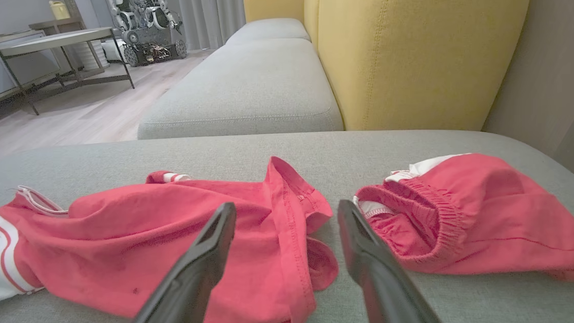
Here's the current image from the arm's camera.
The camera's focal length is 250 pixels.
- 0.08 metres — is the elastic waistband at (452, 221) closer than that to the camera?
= No.
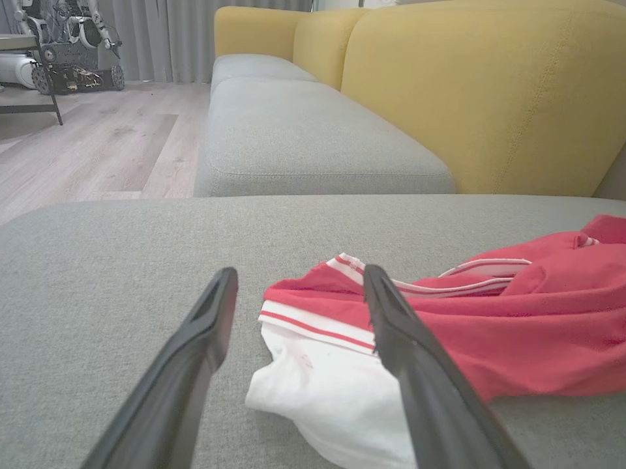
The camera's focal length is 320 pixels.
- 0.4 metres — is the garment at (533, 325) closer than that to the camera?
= Yes.
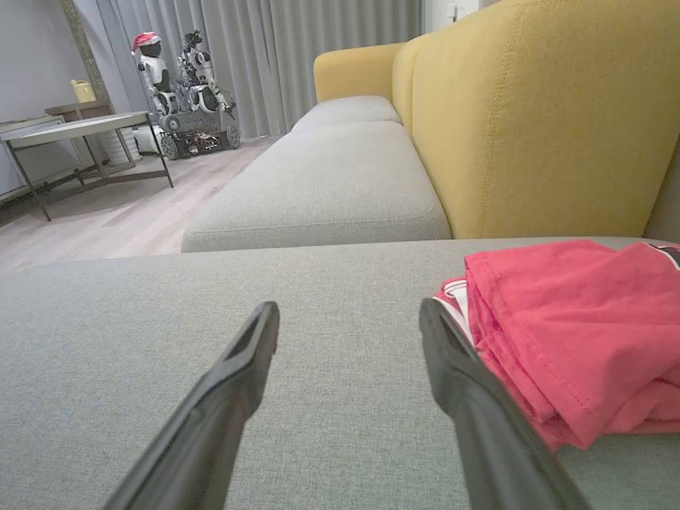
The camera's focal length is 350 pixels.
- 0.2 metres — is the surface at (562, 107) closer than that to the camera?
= No.
